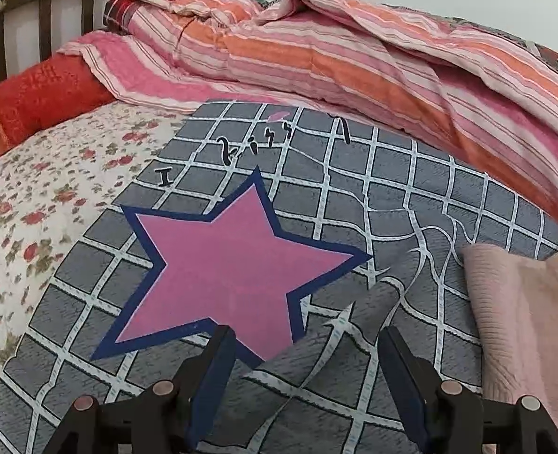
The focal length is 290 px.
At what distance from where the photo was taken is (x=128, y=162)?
0.271 m

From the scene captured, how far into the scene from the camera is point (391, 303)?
148 millimetres

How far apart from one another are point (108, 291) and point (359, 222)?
0.630 ft

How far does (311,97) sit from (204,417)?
0.410 m

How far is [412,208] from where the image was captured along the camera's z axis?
255 millimetres

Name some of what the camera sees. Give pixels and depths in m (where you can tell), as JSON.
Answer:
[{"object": "grey checked blanket", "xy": [358, 194], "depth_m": 0.255}, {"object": "red pillow", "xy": [30, 104]}, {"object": "small pink knit sweater", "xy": [536, 307], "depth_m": 0.163}, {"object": "floral sheet", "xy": [6, 232]}, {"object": "pink star", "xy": [227, 270], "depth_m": 0.181}]

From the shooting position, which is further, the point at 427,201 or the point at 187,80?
the point at 187,80

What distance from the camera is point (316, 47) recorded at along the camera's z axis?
33.9 cm

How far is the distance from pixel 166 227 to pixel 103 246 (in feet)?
0.163

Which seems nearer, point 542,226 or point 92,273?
point 92,273

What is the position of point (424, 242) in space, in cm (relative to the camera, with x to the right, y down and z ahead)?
(10.2, 0.9, 18.3)

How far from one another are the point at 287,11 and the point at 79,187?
0.385 meters

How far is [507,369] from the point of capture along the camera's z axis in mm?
124

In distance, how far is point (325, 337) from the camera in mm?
120

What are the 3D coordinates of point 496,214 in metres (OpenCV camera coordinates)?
(0.221, -0.019, 0.234)

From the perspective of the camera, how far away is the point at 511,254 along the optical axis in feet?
0.680

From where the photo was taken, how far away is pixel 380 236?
22.2 centimetres

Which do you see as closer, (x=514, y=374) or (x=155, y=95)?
(x=514, y=374)
